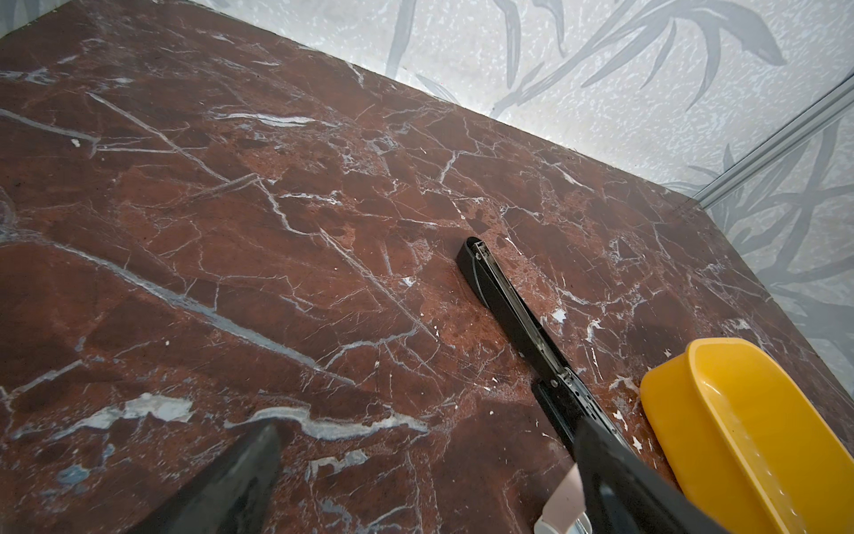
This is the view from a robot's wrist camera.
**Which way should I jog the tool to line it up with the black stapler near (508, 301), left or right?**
Right.

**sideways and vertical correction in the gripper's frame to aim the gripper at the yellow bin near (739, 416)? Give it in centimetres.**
35.4 cm right, 20.3 cm down.

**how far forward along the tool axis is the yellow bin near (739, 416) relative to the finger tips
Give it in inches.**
6.4 in.

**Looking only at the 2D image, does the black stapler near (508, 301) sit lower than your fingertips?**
No.

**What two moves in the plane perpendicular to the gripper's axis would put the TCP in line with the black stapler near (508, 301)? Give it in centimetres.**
7.9 cm right, 6.3 cm down.

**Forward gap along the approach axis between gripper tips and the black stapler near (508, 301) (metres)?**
0.170 m.

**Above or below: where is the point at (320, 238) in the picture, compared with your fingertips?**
Above.

